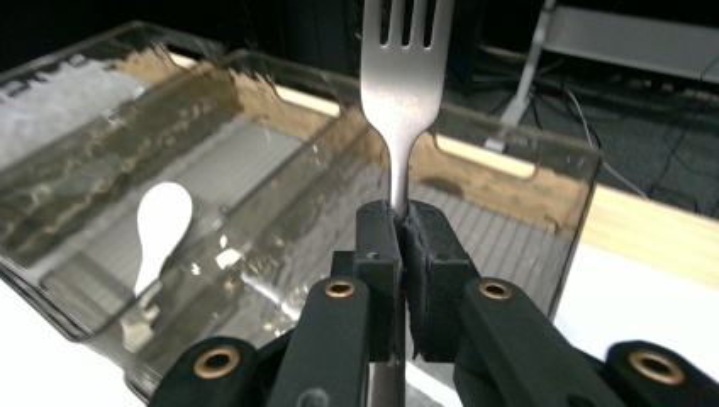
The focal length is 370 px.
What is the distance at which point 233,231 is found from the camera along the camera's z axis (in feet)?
0.746

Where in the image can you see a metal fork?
(404,77)

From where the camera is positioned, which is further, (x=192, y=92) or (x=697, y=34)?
(x=697, y=34)

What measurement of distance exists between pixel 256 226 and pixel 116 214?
16.7 centimetres

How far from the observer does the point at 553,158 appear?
0.262m

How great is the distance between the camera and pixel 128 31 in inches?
16.87

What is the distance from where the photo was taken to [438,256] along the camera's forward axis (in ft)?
0.248

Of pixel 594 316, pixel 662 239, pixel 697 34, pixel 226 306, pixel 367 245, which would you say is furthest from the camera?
pixel 697 34

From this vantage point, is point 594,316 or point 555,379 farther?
point 594,316

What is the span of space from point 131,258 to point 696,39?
182.1cm

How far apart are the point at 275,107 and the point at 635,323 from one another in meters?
0.356

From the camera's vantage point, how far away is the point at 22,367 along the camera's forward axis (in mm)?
241

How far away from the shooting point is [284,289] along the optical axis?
0.255 m

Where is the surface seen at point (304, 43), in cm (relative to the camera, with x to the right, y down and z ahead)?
(-20.8, -61.0, 139.9)

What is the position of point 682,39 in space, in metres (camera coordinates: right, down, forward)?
(1.164, -0.589, 1.320)

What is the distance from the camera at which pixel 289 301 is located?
0.260 m

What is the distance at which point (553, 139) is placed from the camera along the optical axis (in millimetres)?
254

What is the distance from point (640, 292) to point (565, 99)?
5.380 ft
